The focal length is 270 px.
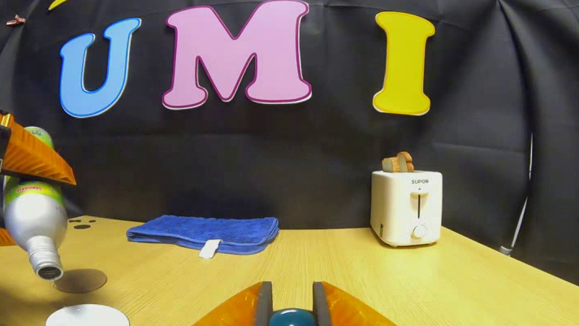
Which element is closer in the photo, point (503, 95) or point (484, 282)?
point (484, 282)

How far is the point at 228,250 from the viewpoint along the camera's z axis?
520 mm

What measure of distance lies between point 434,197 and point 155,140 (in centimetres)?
70.2

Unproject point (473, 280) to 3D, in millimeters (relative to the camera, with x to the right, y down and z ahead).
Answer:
(279, 198, 282)

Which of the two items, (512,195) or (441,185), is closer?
(441,185)

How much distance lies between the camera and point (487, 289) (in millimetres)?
246

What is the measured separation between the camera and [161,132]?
0.64m

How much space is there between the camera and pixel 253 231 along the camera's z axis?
1.983 feet

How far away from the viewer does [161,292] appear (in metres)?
0.31

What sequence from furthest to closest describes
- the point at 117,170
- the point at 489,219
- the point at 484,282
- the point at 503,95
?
the point at 117,170
the point at 489,219
the point at 503,95
the point at 484,282

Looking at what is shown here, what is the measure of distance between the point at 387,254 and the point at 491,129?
47.9 centimetres

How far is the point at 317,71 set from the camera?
1.999ft

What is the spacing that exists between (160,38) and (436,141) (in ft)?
2.70

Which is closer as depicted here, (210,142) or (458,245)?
(458,245)

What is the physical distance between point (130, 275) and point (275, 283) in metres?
0.26

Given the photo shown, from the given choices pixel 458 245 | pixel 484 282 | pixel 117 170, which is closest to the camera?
pixel 484 282

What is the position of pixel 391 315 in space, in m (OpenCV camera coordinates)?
(0.122, 0.204, 0.244)

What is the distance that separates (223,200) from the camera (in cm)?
69.5

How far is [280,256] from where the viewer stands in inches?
19.72

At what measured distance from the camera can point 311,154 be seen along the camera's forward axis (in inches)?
26.26

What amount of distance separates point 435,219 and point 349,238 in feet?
0.74

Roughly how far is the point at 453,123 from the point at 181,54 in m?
0.75

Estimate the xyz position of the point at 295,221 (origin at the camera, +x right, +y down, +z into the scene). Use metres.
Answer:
(0.018, 0.185, 0.710)
